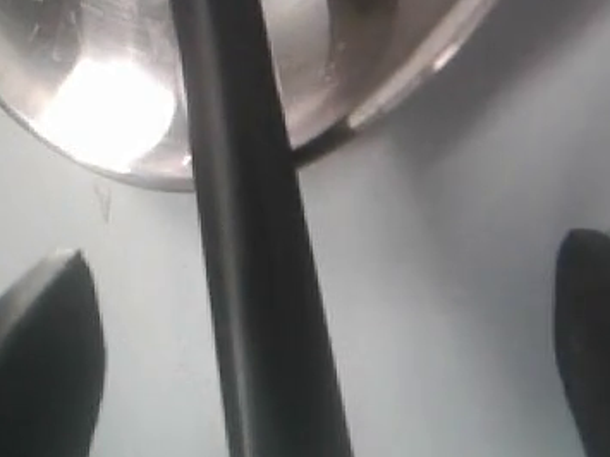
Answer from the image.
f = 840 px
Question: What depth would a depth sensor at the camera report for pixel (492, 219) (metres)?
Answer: 0.141 metres

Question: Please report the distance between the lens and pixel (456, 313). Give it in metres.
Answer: 0.151 metres

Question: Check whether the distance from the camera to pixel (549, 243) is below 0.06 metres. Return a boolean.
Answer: false

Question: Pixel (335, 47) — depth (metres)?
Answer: 0.139 metres

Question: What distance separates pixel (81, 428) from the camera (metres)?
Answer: 0.104 metres

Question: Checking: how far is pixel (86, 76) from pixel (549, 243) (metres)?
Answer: 0.110 metres

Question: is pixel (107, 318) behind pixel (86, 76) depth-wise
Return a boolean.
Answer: false

